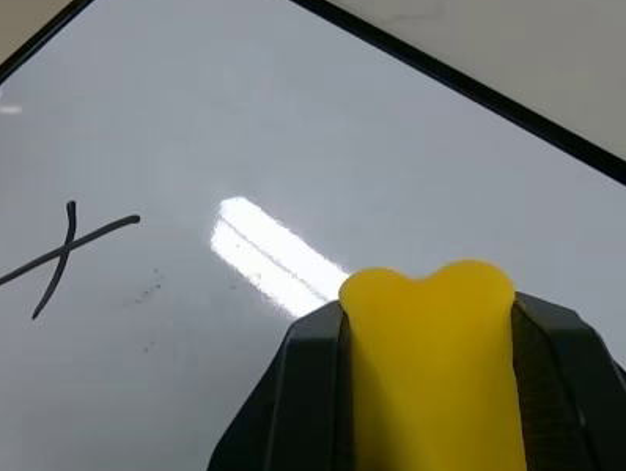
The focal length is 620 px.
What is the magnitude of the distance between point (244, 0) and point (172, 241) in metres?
0.070

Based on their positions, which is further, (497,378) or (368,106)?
(368,106)

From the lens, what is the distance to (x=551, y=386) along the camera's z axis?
0.073 m

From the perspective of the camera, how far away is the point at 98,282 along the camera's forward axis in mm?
144

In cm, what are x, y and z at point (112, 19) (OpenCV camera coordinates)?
(-5.4, -5.9, 17.6)

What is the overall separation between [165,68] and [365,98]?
0.054 m

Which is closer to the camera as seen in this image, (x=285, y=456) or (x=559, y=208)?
(x=285, y=456)

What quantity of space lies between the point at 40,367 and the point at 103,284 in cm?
2.2

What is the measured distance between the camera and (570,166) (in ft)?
0.425

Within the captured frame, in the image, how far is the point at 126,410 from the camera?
0.429ft

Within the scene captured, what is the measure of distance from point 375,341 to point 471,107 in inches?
2.73

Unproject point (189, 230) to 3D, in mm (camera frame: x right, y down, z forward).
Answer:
(-28, -1, 145)

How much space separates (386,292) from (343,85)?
69 mm

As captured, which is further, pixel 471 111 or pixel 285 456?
pixel 471 111

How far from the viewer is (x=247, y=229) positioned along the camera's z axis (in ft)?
0.467

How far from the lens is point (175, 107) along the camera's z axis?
6.30 inches

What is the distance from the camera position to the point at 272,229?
0.462 ft

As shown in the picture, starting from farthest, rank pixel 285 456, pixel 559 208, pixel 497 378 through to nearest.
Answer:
1. pixel 559 208
2. pixel 497 378
3. pixel 285 456

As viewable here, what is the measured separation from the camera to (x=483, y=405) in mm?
89

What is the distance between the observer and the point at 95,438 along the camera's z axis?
12.9 centimetres

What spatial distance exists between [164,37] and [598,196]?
11.7 centimetres

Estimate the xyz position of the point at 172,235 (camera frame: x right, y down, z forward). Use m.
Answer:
(-0.032, 0.000, 0.146)

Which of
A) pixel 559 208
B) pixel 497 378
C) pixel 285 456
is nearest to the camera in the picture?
pixel 285 456
